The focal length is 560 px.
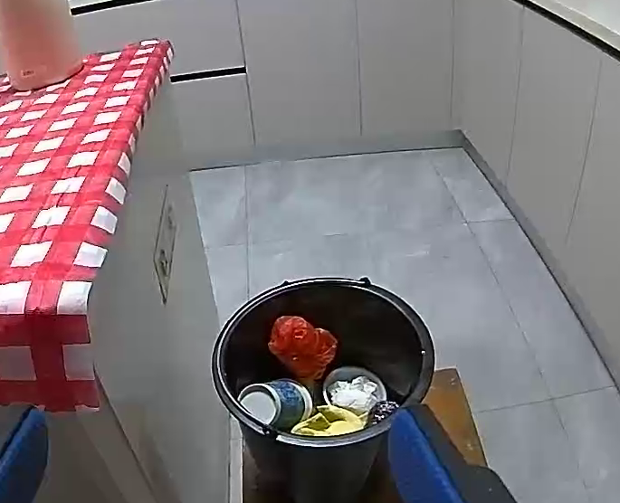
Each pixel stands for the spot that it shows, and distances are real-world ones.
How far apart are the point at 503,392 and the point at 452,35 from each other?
1.393 metres

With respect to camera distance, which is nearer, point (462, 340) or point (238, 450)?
point (238, 450)

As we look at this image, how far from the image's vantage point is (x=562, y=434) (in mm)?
1240

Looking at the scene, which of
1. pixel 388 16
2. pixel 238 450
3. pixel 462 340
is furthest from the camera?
pixel 388 16

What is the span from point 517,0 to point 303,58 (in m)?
0.856

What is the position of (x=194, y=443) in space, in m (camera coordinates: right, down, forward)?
(-0.177, 0.306, 0.832)

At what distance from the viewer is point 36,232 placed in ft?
1.486

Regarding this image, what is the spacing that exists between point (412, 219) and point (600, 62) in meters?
0.929

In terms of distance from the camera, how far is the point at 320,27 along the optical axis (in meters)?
1.987

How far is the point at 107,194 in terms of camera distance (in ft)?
1.664

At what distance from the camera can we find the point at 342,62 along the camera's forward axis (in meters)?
2.086

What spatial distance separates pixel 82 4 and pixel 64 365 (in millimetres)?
1844

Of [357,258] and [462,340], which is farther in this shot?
[357,258]

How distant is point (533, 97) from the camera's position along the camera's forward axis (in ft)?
5.212

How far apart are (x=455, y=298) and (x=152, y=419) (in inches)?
47.73

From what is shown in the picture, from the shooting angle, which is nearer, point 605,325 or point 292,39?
point 605,325

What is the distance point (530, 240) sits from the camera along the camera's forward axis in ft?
5.913

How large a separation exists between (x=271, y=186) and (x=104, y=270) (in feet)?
5.746

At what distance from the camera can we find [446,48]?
208.4cm

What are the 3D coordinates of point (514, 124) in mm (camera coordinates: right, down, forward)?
(699, -422, 1757)

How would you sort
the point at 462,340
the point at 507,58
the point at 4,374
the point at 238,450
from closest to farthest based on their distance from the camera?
the point at 4,374
the point at 238,450
the point at 462,340
the point at 507,58

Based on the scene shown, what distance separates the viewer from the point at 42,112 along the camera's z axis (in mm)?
694

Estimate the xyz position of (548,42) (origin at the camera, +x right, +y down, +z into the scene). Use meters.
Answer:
(0.703, -0.591, 1.419)
